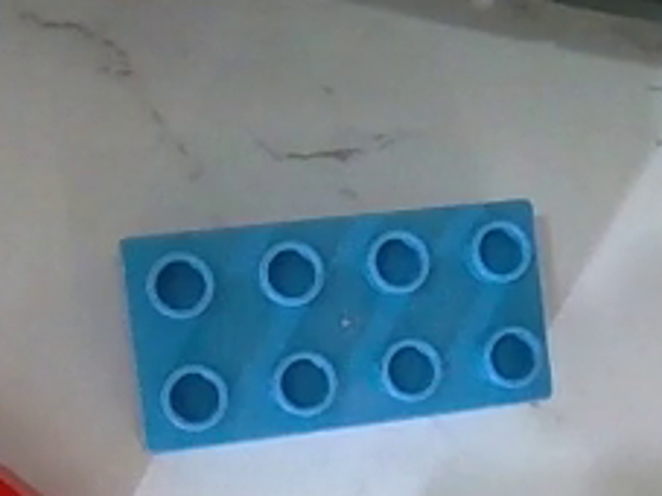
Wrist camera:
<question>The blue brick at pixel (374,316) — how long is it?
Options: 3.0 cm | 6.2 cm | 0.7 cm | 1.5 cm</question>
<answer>6.2 cm</answer>
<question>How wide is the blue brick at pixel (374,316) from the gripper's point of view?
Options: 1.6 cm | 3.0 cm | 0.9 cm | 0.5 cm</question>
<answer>3.0 cm</answer>
